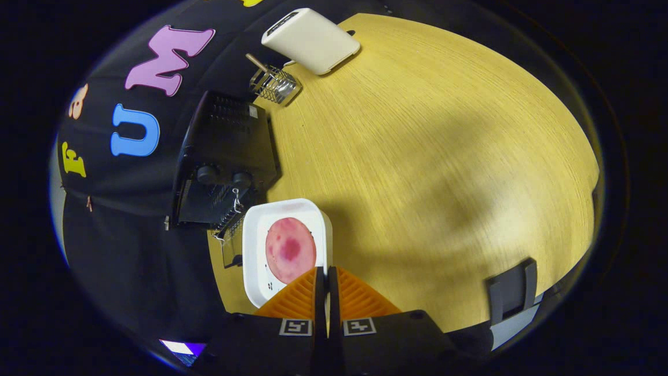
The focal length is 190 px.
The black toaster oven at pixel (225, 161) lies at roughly 10.5 inches from the camera.
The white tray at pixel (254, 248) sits 8.5 inches from the camera.
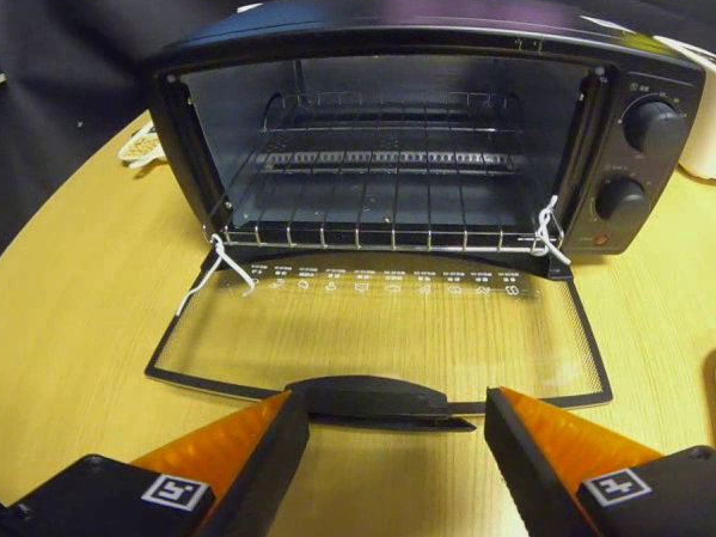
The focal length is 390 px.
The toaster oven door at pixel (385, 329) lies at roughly 10.2 inches from the camera.
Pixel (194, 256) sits 12.6 inches from the camera.
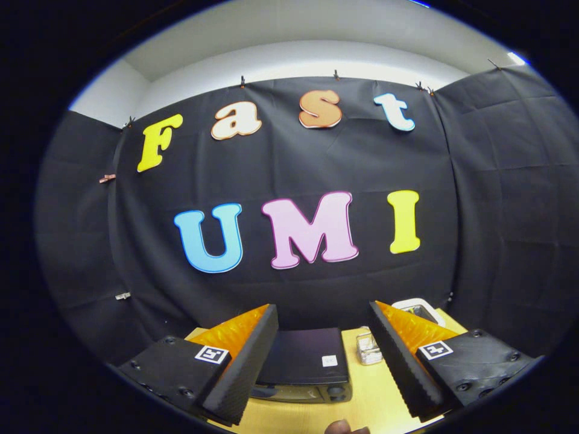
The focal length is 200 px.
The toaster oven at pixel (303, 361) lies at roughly 12.3 inches from the camera.
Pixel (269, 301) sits 32.6 inches from the camera.
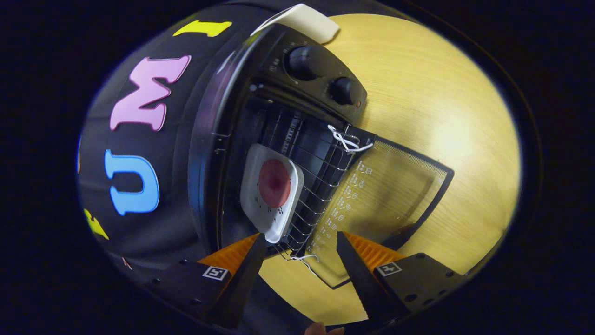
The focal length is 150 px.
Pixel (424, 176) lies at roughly 6.0 inches from the camera.
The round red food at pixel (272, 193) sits 8.3 inches from the camera.
